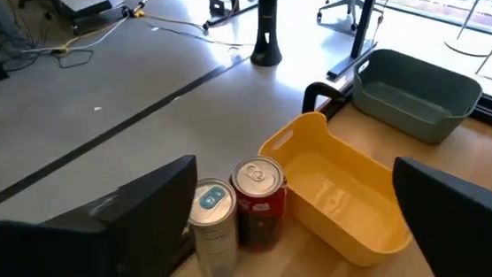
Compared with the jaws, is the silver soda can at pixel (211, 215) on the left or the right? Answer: left
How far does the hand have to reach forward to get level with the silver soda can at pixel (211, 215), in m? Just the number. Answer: 0.116
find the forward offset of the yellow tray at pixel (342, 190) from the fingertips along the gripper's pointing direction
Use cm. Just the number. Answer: 27.3
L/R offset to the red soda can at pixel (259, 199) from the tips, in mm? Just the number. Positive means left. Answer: 11
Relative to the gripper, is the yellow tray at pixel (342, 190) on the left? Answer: no
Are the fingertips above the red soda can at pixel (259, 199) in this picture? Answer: yes
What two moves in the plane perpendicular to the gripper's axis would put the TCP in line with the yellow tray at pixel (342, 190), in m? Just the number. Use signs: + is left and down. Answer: (-0.112, 0.191)
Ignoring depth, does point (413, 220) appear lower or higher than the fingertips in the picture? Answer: lower
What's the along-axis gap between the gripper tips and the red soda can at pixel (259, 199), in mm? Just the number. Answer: 147
